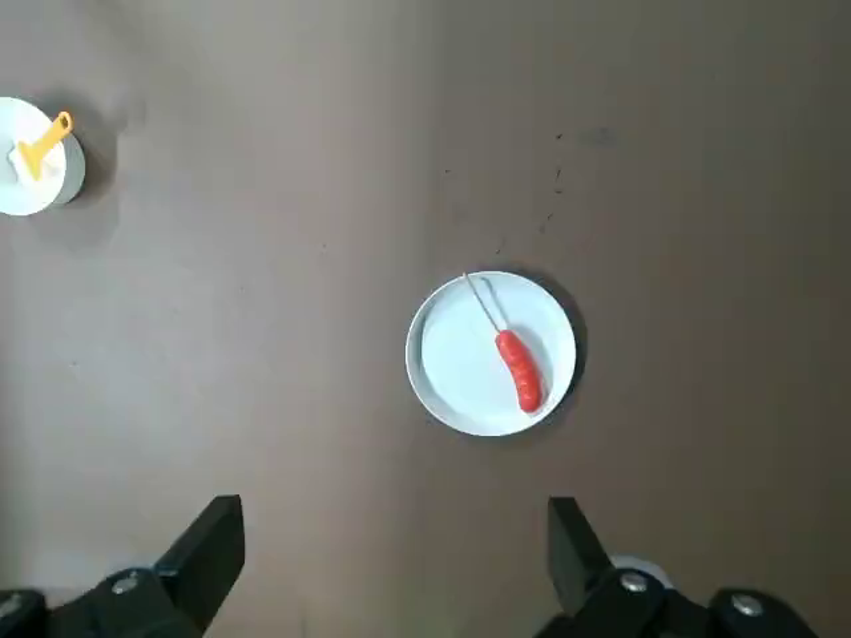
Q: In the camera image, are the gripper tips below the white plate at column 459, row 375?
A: yes
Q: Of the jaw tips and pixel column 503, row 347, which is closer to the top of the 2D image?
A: pixel column 503, row 347
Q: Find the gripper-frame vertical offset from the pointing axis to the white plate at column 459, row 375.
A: down by 5.5 centimetres
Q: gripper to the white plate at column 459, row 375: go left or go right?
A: right
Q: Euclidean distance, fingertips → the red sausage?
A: roughly 40.3 centimetres
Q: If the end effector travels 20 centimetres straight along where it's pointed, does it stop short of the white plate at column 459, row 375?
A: yes
